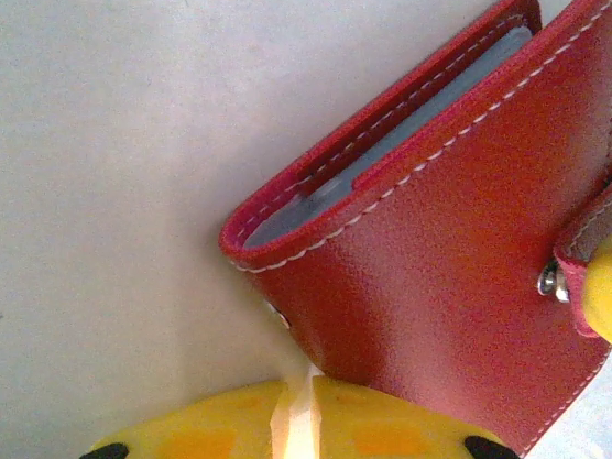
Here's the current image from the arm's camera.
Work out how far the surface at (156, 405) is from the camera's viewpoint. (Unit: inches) 2.9 inches
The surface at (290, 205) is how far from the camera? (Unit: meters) 0.070 meters
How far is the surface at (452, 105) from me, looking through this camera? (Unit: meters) 0.066 meters
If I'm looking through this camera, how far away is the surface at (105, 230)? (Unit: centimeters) 6.0 centimeters
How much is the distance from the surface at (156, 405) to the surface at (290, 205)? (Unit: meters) 0.043 meters
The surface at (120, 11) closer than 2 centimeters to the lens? no
